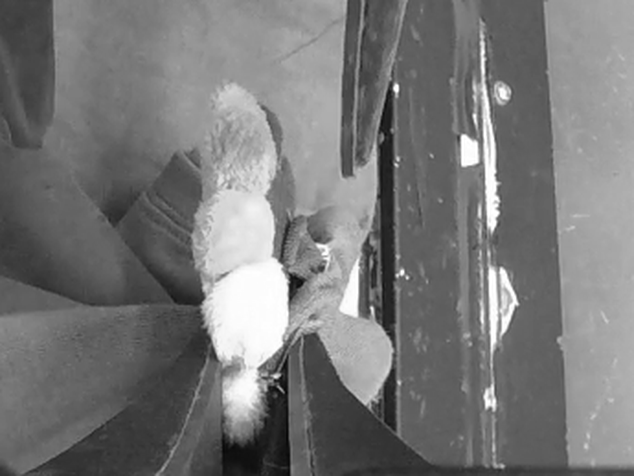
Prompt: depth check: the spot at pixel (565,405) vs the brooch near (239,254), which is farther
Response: The spot at pixel (565,405) is further away.

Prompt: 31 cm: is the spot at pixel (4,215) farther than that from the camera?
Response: No

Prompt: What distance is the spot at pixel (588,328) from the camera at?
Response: The camera is 41.5 cm from the spot at pixel (588,328).

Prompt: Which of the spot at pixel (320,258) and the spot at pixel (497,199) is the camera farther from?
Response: The spot at pixel (497,199), by depth.

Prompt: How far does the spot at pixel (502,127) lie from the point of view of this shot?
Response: The depth is 39.0 cm.

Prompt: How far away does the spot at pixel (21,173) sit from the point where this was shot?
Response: The depth is 20.0 cm.

